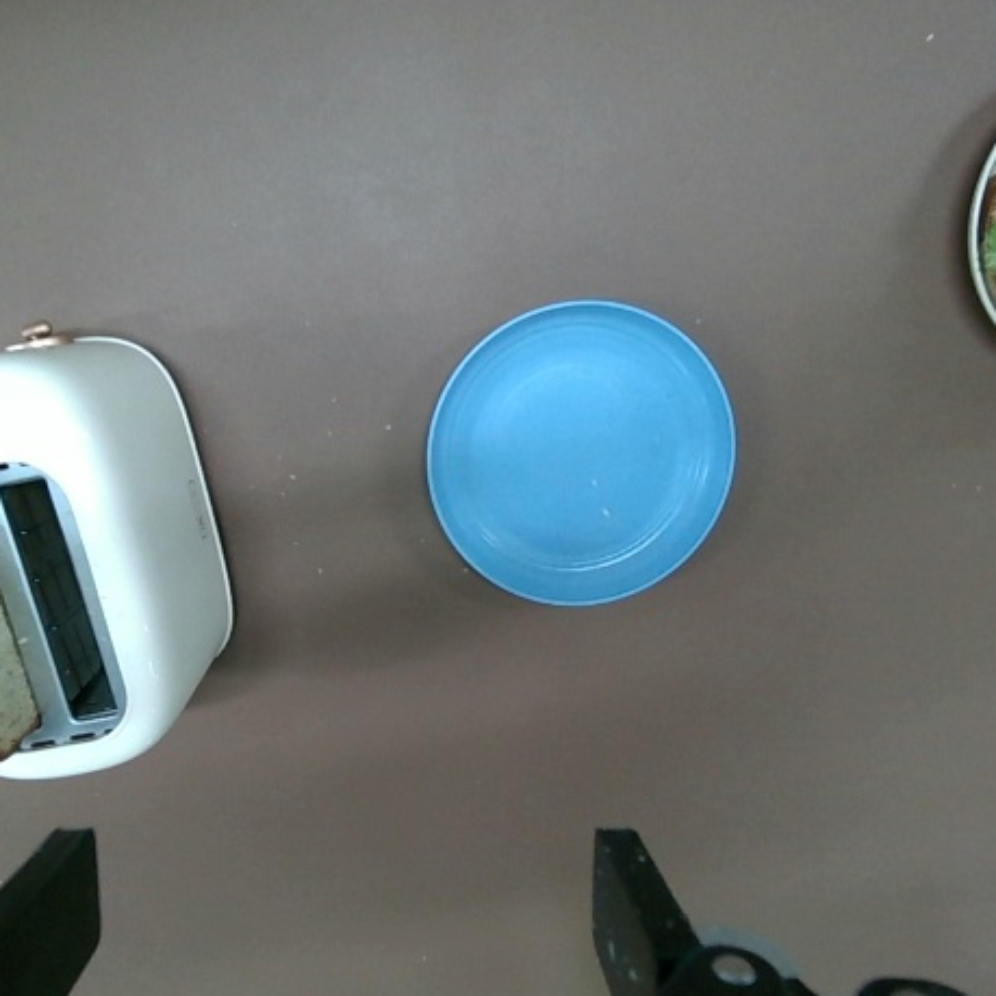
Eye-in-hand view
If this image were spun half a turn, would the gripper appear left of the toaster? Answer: yes
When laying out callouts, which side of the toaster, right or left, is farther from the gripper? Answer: left
